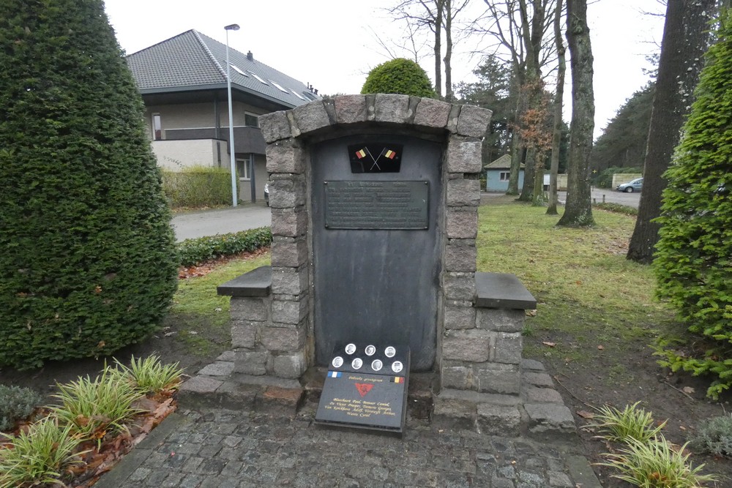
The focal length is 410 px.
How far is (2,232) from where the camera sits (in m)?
3.25

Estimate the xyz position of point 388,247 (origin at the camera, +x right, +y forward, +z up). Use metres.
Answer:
(0.18, 3.33, -0.03)

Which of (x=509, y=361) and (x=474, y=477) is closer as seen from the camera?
(x=474, y=477)

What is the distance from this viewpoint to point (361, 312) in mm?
3467

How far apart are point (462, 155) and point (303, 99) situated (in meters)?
26.1

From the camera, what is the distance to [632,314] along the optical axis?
503 cm

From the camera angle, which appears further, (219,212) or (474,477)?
(219,212)

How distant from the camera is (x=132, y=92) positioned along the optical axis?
3.89 meters

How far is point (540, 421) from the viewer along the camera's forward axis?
9.25 ft

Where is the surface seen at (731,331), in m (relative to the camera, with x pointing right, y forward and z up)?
(2.75, 3.04, -0.66)

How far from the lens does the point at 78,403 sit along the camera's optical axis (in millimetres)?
2873

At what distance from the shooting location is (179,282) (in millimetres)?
6578

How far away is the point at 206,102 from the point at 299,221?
20.6m

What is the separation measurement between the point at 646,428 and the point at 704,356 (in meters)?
0.98

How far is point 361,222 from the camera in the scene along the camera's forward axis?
330cm

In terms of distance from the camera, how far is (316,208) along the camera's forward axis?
3.39m

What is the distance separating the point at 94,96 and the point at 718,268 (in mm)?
5310

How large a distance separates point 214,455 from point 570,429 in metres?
2.41

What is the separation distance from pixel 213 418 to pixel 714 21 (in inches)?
207

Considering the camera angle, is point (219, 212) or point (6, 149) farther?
point (219, 212)

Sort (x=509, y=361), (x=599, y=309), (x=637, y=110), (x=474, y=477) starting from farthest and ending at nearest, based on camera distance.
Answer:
1. (x=637, y=110)
2. (x=599, y=309)
3. (x=509, y=361)
4. (x=474, y=477)

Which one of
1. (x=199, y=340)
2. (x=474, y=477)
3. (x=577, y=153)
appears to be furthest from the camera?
(x=577, y=153)

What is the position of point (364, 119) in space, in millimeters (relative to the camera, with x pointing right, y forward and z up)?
(-8, 2943, 904)
